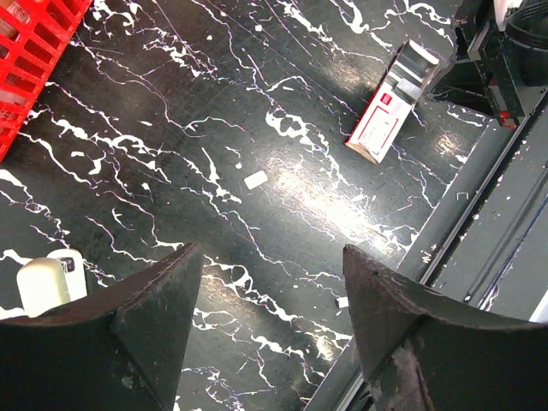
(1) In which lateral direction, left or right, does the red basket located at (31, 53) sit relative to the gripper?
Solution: Should be left.
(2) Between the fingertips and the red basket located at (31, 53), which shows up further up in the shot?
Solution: In the shot, the red basket located at (31, 53) appears further up.
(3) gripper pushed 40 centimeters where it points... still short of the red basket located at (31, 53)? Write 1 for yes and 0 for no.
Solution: 0
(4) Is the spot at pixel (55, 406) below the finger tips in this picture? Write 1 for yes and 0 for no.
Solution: 1.
